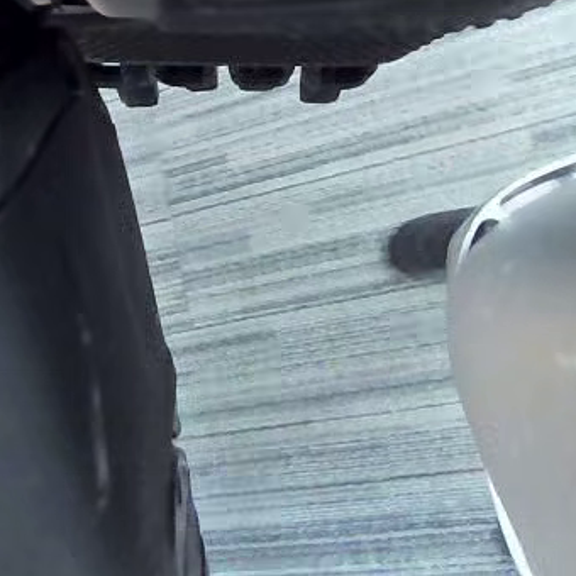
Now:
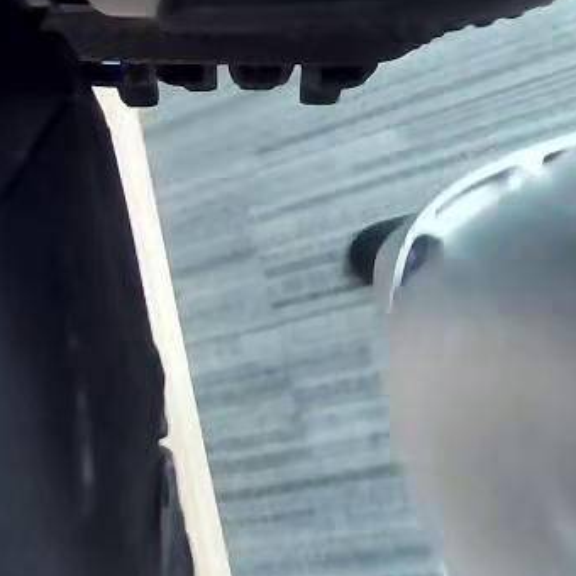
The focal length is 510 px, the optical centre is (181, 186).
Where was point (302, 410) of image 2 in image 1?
[184, 289]
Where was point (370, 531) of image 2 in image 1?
[232, 388]
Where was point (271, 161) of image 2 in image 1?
hidden
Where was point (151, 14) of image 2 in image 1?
on the gripper
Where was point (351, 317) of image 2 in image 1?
[231, 209]
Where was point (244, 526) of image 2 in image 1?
hidden
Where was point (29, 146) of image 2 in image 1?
on the gripper
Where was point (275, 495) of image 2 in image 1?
hidden
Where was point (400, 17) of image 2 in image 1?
on the gripper
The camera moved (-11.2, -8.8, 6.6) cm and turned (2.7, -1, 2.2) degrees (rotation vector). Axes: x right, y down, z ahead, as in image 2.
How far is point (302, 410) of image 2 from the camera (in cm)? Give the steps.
In image 1: (184, 289)
Lens distortion: small
With the camera's turn undone = (184, 289) rotated by (-2.7, 1, -2.2) degrees = (197, 314)
Parallax in x = 197 − 302 = -105 px
Pixels from centre = 197 − 181 = 16 px
Depth = (focal length × move right − pixels from centre × move ahead) ÷ parallax = (510 × (-11.2) − 16 × 6.6) ÷ (-105) = (-5712 − 105.6) ÷ (-105) = -5817.6 ÷ (-105) = 55.4 cm
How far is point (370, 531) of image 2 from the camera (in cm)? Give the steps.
In image 1: (232, 388)
Lens distortion: small
With the camera's turn undone = (232, 388) rotated by (-2.7, 1, -2.2) degrees = (250, 414)
Parallax in x = 250 − 370 = -120 px
Pixels from centre = 250 − 181 = 69 px
Depth = (focal length × move right − pixels from centre × move ahead) ÷ parallax = (510 × (-11.2) − 69 × 6.6) ÷ (-120) = (-5712 − 455.4) ÷ (-120) = -6167.4 ÷ (-120) = 51.4 cm
